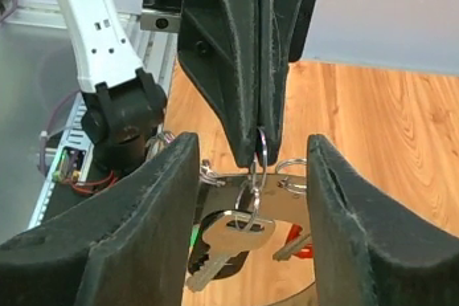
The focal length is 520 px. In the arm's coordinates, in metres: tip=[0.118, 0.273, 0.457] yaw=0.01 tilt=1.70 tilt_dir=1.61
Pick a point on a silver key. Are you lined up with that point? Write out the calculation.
Silver key: pixel (226, 237)
Spot straight below the gripper: (230, 236)
Gap right in the picture ≈ 0.000 m
Gap up in the picture ≈ 0.003 m
Picture right, in the arm's axes = (cos(yaw), sin(yaw)) = (cos(0.01), sin(0.01)) = (1.000, 0.010)
Picture up, in the arm's axes = (-sin(yaw), cos(yaw)) = (-0.010, 1.000)
Move = gap right × picture right + gap up × picture up = 0.000 × (1.000, 0.010) + 0.003 × (-0.010, 1.000) = (0.000, 0.003) m
Target = tip + move = (0.118, 0.273) + (0.000, 0.003) = (0.118, 0.276) m
Length of the move = √(0.000² + 0.003²) = 0.003 m
Lined up (within 0.02 m)? 0.003 < 0.02, so yes
